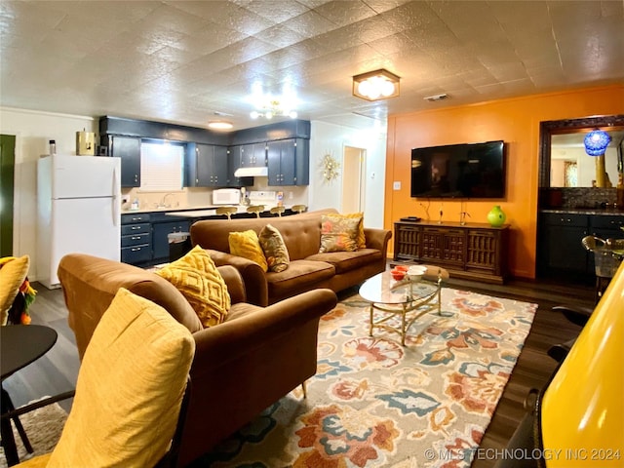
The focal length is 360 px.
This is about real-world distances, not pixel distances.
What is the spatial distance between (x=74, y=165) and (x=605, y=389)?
226 inches

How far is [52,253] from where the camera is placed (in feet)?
15.4

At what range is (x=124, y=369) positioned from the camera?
2.95 ft

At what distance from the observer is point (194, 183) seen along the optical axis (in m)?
7.37

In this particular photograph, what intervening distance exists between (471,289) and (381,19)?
10.8 feet

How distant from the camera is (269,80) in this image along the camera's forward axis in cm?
402

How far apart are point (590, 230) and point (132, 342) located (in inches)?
218

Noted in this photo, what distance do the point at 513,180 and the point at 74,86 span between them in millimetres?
5696

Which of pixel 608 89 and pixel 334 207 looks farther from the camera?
pixel 334 207

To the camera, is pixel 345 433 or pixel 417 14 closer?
pixel 345 433

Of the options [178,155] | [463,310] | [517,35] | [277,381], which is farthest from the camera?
[178,155]

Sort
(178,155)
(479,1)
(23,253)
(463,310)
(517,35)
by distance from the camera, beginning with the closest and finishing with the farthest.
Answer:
(479,1), (517,35), (463,310), (23,253), (178,155)

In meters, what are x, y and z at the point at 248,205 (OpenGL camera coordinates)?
(-1.36, 0.61, -7.70)

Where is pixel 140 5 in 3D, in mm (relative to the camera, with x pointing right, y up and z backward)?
(-1124, 1502, -2369)

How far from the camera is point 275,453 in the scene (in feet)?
5.50

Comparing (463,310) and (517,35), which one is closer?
(517,35)

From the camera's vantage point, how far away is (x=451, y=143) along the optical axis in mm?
5441

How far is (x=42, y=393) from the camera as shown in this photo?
2.24 metres

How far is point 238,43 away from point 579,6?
2.47m

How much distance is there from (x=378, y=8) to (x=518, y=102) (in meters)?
3.36

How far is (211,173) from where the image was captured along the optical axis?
759cm

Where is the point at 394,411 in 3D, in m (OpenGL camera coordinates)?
(0.46, -1.00, -2.02)

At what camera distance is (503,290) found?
14.6 ft
